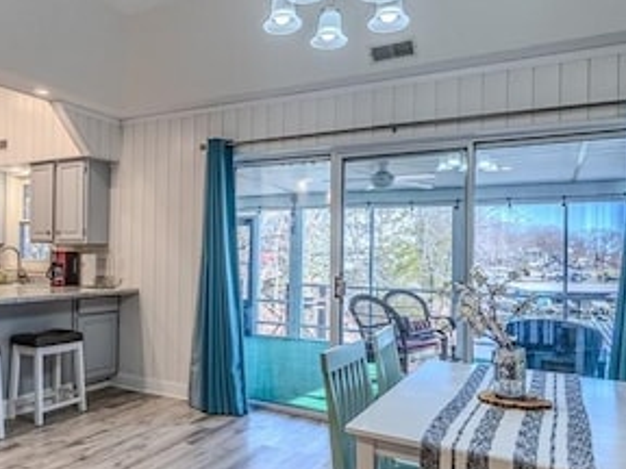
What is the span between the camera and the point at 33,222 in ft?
16.5

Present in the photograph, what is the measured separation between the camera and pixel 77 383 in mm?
4188

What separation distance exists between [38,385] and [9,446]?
45 centimetres

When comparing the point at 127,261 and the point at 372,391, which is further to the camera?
the point at 127,261

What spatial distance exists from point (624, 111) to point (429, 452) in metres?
2.73

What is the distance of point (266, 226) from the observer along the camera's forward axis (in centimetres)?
472

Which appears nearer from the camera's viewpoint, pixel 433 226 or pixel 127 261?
pixel 433 226

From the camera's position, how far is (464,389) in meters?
2.23

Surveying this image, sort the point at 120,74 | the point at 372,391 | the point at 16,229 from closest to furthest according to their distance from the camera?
the point at 372,391
the point at 120,74
the point at 16,229

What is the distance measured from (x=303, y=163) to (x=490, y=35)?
1.61 metres

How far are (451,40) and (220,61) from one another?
61.0 inches

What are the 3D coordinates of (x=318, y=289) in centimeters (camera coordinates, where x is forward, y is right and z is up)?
(451, 1, -44)

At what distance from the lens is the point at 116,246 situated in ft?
16.5

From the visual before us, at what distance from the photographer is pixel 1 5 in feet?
10.8

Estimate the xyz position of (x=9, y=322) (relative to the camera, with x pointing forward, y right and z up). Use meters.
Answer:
(3.87, -2.25, -0.65)

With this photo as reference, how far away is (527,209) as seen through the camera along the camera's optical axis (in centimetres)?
396

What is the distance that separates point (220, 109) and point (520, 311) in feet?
10.3

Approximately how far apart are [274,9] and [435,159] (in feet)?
6.67

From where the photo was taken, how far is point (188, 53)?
417cm

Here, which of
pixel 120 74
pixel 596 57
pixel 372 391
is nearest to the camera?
pixel 372 391

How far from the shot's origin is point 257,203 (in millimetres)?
4729

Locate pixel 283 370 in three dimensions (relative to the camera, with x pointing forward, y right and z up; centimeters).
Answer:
(463, -27, -111)

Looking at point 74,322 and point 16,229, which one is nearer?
point 74,322
